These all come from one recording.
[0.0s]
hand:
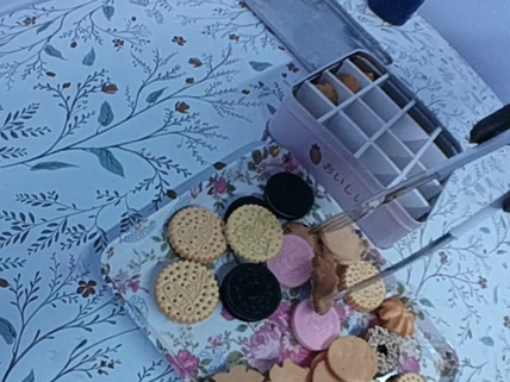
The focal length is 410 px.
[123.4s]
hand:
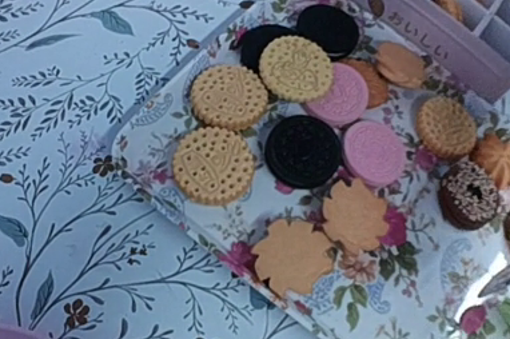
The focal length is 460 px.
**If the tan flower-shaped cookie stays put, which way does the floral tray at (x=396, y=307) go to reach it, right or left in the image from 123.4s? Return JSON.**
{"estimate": "left"}

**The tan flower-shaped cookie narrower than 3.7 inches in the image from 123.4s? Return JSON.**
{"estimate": true}

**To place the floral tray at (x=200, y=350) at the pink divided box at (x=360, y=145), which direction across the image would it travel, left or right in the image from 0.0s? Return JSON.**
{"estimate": "right"}

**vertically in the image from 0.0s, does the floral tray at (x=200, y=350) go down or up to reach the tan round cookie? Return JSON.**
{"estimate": "up"}

